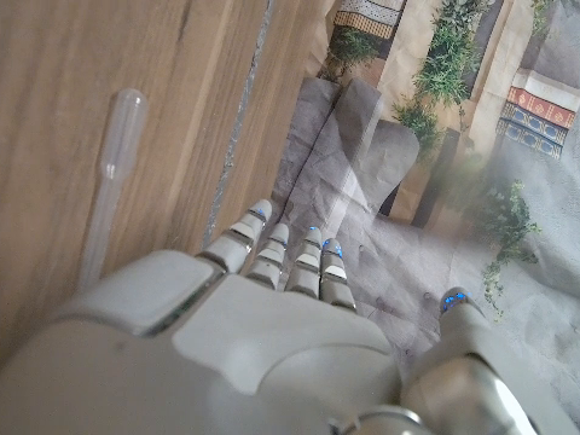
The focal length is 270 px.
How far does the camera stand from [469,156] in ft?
1.627

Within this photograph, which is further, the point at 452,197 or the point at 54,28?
the point at 452,197

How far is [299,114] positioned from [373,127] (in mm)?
155

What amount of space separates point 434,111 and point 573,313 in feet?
1.601

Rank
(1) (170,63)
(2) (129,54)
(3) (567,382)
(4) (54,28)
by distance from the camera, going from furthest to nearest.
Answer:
(3) (567,382) > (1) (170,63) > (2) (129,54) > (4) (54,28)

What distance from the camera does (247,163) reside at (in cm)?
35.9

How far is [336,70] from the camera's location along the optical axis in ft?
1.793

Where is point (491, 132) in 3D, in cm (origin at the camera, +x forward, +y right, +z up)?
(50.2, 40.7, 16.0)

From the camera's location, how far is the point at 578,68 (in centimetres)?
48.6

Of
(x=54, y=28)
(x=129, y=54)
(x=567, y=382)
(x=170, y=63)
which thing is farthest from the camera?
(x=567, y=382)

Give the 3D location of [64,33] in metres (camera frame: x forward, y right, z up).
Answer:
(0.115, -0.082, 0.063)

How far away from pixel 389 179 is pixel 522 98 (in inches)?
12.14

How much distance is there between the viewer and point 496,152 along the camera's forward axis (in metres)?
0.496

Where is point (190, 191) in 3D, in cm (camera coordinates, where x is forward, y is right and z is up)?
(23.5, -7.9, 1.9)

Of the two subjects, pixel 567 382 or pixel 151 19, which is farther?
pixel 567 382

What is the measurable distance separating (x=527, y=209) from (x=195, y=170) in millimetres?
599

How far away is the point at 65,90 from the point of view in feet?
0.396

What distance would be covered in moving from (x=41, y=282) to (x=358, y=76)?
0.551 metres

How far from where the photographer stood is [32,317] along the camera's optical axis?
13.2 cm

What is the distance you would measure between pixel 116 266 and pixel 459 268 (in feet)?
1.914

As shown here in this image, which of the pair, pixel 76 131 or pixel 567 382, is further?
pixel 567 382

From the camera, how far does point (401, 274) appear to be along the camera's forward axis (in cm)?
52.1

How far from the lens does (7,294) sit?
0.392 ft
